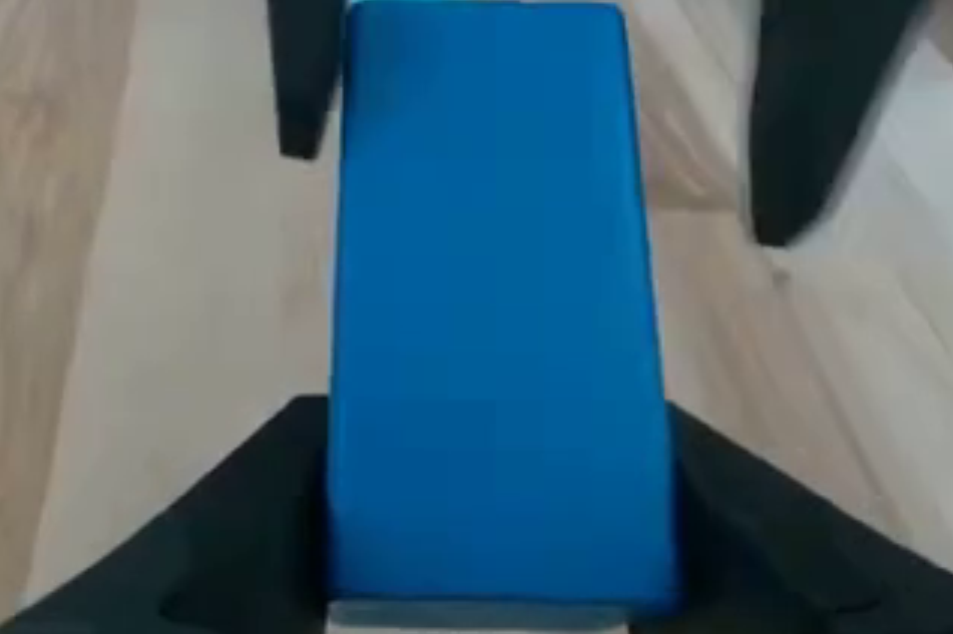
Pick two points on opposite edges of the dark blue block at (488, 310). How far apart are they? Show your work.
Physical size ≈ 2.9 cm
Edges: (335, 310), (650, 310)
Apparent size = 650 − 335 = 315 px
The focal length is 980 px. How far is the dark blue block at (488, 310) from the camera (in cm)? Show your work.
Distance from the camera = focal length × physical size / apparent size = 980 × 2.9 / 315 = 9.0 cm
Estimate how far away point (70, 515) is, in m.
0.18
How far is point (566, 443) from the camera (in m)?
0.08
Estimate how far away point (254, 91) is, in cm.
27.9
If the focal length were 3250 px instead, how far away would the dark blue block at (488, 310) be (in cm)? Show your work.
Distance from the camera = focal length × physical size / apparent size = 3250 × 2.9 / 315 = 29.9 cm
